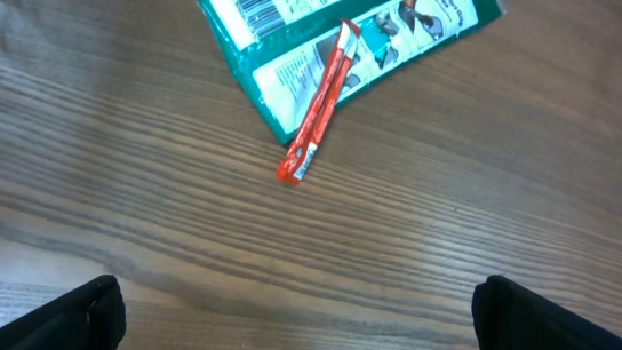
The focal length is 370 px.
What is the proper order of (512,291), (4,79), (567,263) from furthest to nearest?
(567,263)
(4,79)
(512,291)

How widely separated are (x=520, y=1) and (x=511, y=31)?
0.039 m

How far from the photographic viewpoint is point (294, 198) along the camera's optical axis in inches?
12.93

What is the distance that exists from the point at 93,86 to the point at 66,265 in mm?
139

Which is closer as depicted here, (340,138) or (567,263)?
(340,138)

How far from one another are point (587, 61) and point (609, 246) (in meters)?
0.218

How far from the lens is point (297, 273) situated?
0.328m

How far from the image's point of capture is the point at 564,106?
0.423 meters

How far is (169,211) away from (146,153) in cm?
4.9

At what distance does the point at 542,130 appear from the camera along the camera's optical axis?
1.352ft

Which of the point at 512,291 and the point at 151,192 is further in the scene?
the point at 151,192

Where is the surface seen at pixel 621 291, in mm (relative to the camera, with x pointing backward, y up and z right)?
(-439, -135, 362)

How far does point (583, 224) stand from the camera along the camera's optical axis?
16.75 inches

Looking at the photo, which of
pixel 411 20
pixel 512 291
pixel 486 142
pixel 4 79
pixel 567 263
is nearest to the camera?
pixel 512 291

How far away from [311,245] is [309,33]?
18.6 centimetres

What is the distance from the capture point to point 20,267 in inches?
10.53

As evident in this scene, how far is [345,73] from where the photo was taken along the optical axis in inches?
12.61

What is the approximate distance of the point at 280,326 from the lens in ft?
1.058

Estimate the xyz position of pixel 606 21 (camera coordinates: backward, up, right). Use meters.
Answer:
(-0.446, 0.186, 0.358)

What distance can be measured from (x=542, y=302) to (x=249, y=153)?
26.4cm

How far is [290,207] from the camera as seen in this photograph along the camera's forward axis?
328mm

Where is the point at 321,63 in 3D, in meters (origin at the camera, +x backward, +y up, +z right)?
(-0.322, 0.098, 0.009)

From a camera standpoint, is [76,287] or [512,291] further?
[76,287]
